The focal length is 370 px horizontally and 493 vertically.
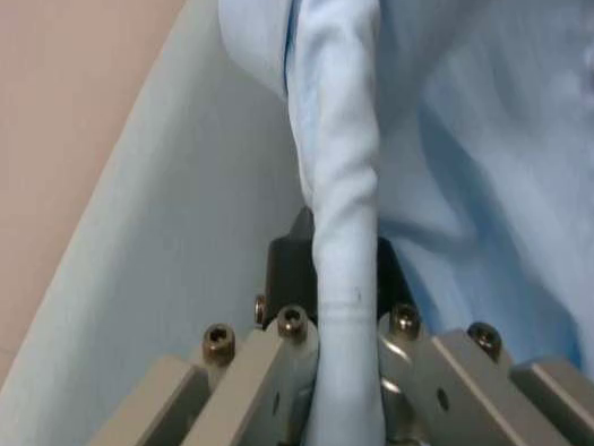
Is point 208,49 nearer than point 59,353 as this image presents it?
No

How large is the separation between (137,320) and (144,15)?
416 mm

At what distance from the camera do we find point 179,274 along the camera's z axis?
0.546 meters

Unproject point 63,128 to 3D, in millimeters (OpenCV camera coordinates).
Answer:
(-342, -104, 527)

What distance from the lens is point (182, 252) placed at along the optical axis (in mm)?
554

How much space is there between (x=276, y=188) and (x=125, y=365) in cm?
36.9

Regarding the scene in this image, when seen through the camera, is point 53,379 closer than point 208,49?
Yes

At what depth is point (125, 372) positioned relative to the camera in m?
0.470

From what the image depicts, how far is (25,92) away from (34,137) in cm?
4.7

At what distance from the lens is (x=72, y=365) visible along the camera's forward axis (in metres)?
0.432

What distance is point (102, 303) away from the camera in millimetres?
470

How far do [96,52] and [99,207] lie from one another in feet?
0.680

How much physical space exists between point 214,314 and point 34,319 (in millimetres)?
239

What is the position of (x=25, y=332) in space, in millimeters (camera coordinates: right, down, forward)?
(-353, 106, 460)

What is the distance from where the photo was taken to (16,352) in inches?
17.71

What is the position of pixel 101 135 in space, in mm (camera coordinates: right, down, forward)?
(-310, -104, 572)

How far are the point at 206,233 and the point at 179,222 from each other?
0.162 feet

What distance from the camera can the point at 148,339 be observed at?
1.645 ft

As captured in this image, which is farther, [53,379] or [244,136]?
[244,136]

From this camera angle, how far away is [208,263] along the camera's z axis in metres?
0.586

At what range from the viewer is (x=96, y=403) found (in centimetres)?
43.6
